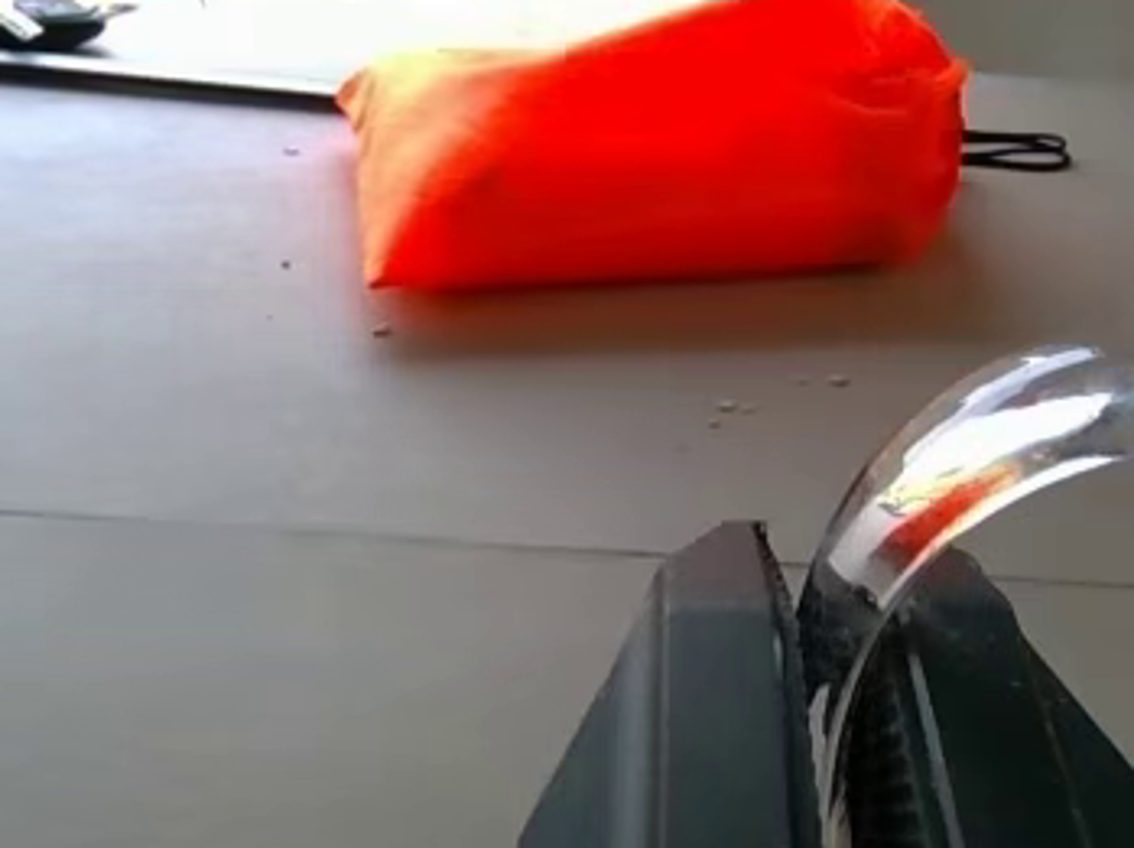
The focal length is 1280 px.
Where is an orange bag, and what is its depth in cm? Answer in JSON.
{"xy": [774, 128], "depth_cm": 30.5}
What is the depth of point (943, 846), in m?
0.064
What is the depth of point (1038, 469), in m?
0.086
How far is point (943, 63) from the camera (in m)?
0.340
